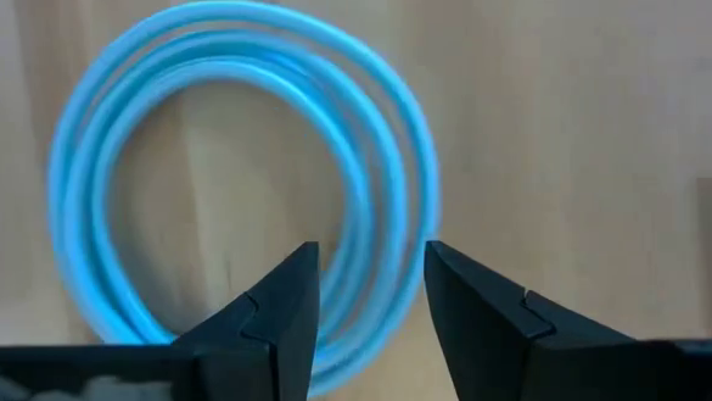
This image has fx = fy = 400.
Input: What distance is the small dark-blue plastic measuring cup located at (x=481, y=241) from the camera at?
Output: This image doesn't seem to have a small dark-blue plastic measuring cup in it.
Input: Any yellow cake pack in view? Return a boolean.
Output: False
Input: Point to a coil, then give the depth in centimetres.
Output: (x=426, y=156), 14.2 centimeters
